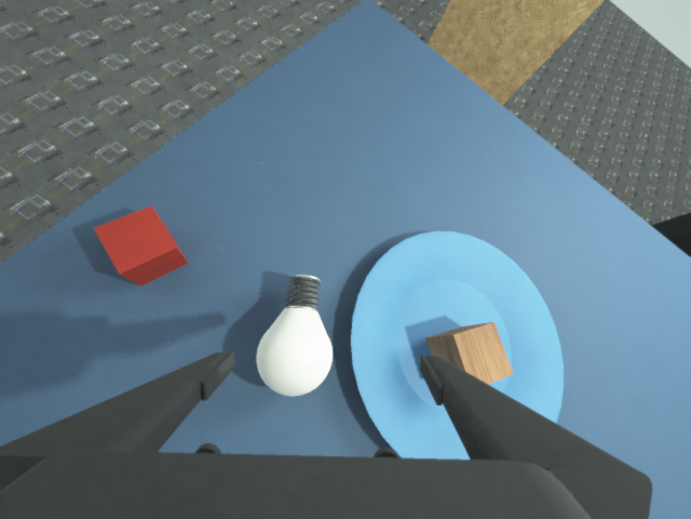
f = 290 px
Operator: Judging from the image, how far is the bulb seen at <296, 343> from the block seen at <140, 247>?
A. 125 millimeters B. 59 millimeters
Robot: A
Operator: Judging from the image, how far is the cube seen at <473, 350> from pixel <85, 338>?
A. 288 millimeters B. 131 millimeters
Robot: A
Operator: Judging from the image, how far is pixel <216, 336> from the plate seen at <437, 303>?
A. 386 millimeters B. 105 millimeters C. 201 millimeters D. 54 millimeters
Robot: C
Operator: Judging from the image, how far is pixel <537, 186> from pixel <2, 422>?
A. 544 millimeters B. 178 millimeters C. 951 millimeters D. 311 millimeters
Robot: A
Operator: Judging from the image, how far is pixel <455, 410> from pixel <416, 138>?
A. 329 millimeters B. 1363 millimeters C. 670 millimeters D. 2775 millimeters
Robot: A
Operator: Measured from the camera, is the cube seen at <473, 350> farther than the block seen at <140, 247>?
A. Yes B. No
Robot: A
